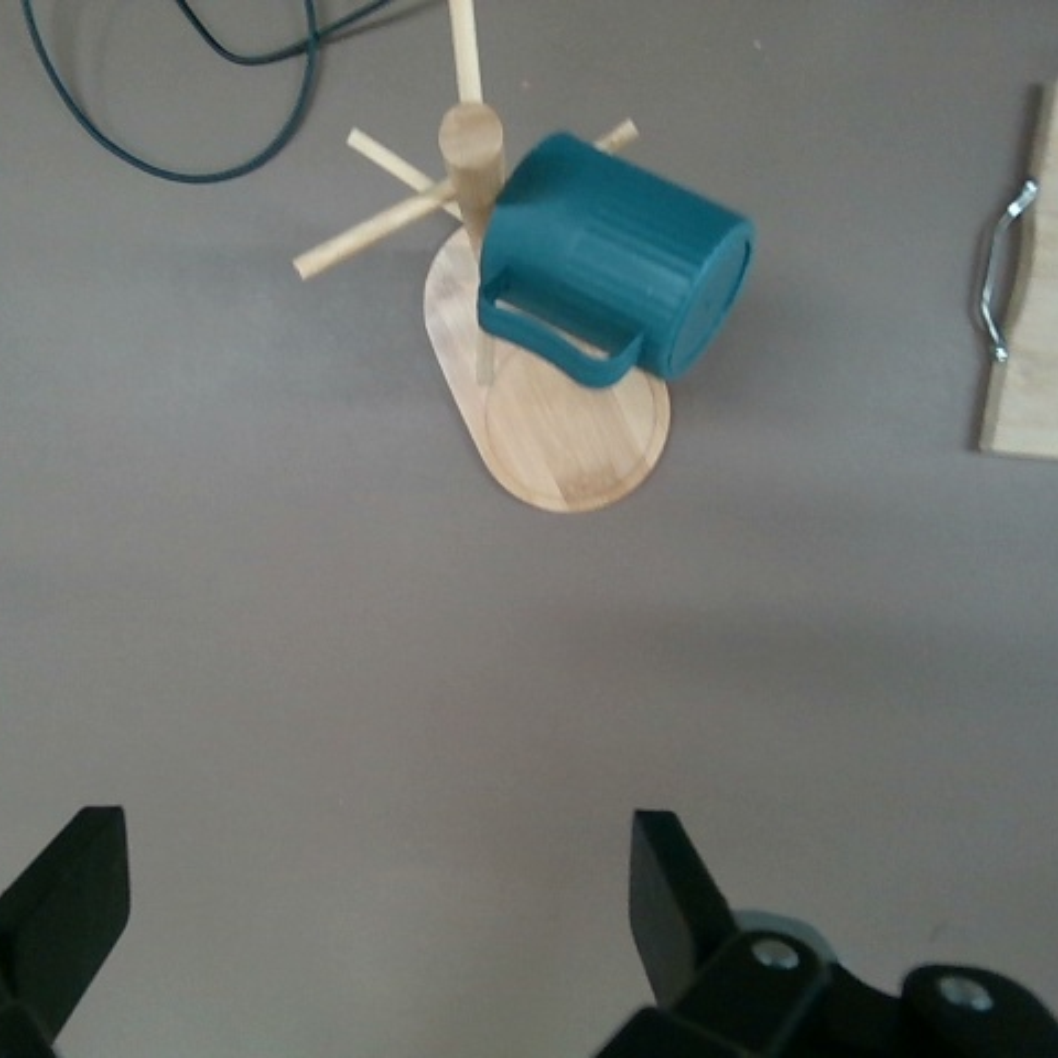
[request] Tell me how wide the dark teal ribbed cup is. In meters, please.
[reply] approximately 0.114 metres
